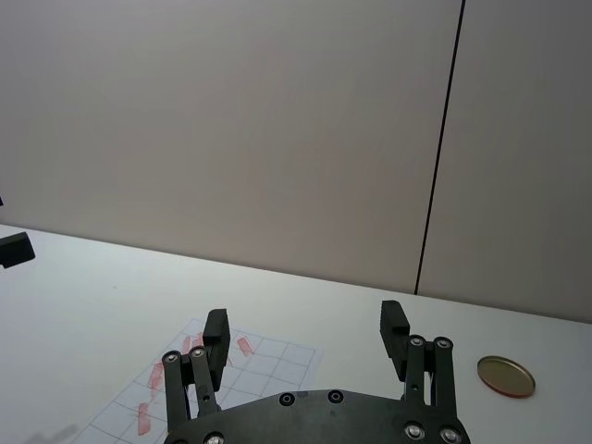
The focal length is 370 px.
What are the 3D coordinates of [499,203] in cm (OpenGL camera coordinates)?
(28.6, 2.6, -50.7)

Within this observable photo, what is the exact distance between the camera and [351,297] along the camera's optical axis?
23.34 inches

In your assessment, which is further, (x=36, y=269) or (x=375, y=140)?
(x=36, y=269)

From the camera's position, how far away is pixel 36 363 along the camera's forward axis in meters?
0.475

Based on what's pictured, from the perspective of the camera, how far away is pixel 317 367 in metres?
0.467

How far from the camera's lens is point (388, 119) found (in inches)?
20.08

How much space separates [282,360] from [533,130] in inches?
17.26

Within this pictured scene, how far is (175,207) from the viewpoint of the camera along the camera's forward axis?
68.4 centimetres

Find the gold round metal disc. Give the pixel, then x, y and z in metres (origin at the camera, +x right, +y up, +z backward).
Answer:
(506,376), at (0.261, -0.191, -0.448)

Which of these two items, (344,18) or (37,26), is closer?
(344,18)

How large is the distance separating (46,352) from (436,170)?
23.45 inches

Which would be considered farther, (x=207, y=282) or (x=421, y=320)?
(x=207, y=282)

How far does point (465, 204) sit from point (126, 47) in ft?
1.918

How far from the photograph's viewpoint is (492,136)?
1.569ft

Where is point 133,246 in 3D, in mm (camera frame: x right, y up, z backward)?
(-335, -50, -749)

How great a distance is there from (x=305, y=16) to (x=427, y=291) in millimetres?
454

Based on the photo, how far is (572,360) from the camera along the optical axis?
471 mm

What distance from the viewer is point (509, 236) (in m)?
0.521
